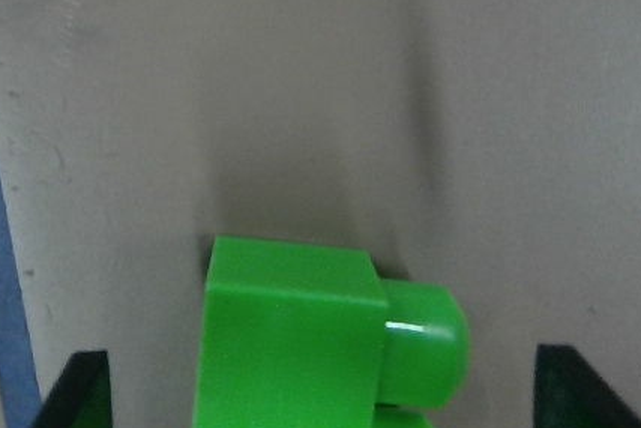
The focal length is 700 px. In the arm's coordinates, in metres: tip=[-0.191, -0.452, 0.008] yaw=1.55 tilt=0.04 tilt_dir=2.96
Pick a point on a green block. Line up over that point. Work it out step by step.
Green block: pixel (312, 337)
Spot straight below the gripper: (318, 364)
Gap right in the image ~ -0.002 m
Gap up in the image ~ 0.013 m
Image right, in the arm's axes = (cos(yaw), sin(yaw)) = (cos(1.55), sin(1.55)) = (0.021, 1.000)
Image up, in the arm's axes = (-sin(yaw), cos(yaw)) = (-1.000, 0.021)
Move = gap right * image right + gap up * image up = -0.002 * (0.021, 1.000) + 0.013 * (-1.000, 0.021) = (-0.013, -0.002) m
New position = tip + move = (-0.191, -0.452) + (-0.013, -0.002) = (-0.204, -0.454) m
Length of the move = sqrt((-0.013)**2 + (-0.002)**2) = 0.013 m
Lined up before moving (within 0.02 m)? 0.013 < 0.02, so yes
